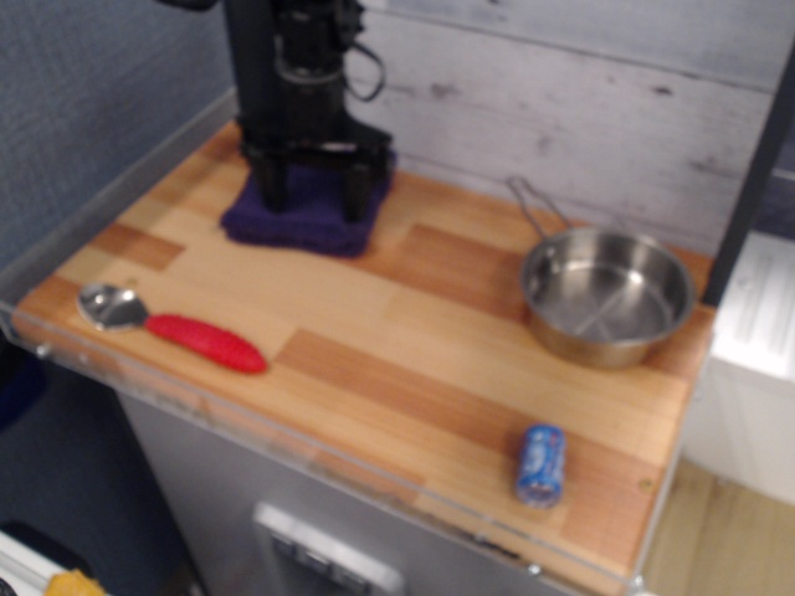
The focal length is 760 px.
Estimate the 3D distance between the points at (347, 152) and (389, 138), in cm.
3.4
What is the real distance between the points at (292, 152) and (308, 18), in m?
0.097
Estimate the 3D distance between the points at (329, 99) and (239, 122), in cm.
6.6
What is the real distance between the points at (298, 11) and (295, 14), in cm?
0.3
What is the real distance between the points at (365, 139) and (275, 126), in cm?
5.9
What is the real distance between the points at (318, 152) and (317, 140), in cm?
2.0
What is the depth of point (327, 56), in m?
0.433
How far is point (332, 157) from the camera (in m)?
0.490
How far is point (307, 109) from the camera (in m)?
0.460
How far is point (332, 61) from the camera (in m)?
0.443
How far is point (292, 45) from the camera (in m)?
0.433
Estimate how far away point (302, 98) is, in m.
0.455
